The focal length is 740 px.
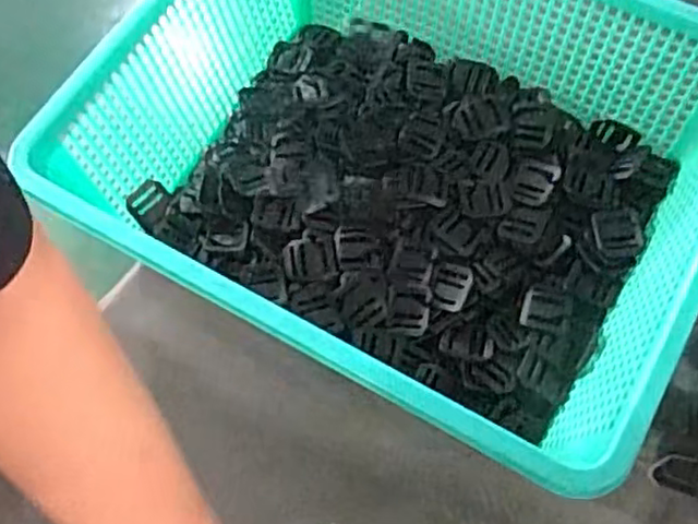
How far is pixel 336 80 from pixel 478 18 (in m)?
0.114

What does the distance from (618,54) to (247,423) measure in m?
0.350

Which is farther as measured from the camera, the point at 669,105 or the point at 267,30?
the point at 267,30

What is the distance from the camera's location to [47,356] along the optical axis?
310mm

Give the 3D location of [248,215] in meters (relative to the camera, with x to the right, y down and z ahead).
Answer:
(-0.072, -0.032, 0.524)

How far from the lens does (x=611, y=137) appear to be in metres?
0.546

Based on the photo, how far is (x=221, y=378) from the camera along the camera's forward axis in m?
0.491

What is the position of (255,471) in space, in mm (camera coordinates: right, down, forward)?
(-60, 134, 467)

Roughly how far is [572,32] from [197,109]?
0.270 m

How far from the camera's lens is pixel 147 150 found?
0.517 metres

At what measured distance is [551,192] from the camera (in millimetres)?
519

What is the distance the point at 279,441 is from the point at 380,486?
0.071 metres

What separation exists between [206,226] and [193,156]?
62mm

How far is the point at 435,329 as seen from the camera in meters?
0.478

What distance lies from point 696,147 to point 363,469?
323 mm

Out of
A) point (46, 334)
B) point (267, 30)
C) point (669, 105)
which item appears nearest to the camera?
point (46, 334)

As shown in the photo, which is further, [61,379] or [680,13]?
[680,13]

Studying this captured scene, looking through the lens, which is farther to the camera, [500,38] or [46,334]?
[500,38]

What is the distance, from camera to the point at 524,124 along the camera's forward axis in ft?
1.777

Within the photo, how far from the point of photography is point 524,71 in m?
0.554

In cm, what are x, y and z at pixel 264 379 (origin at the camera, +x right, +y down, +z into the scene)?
(-5.7, 7.9, 49.0)

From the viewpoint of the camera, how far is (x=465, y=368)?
46.8 cm

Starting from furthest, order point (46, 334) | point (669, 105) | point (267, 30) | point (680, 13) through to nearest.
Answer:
point (267, 30)
point (669, 105)
point (680, 13)
point (46, 334)
